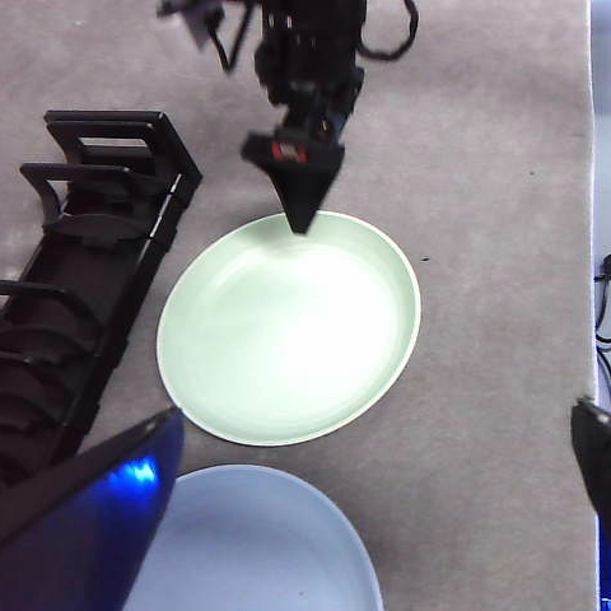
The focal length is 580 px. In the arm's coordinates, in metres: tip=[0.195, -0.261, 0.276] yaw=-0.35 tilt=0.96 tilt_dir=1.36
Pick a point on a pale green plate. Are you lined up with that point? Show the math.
Pale green plate: at (288, 331)
Spot straight below the gripper: (470, 601)
Error right in the image ≈ -0.124 m
Error up in the image ≈ 0.190 m
Image right, in the arm's axes = (cos(yaw), sin(yaw)) = (cos(-0.35), sin(-0.35)) = (0.939, -0.343)
Image up, in the arm's axes = (-sin(yaw), cos(yaw)) = (0.343, 0.939)
Move = error right * image right + error up * image up = -0.124 * (0.939, -0.343) + 0.190 * (0.343, 0.939) = (-0.051, 0.221) m
New position = tip + move = (0.195, -0.261) + (-0.051, 0.221) = (0.144, -0.040) m
Length of the move = sqrt((-0.051)^2 + 0.221^2) = 0.227 m
Lined up (within 0.02 m)? 0.227 >= 0.02, so no
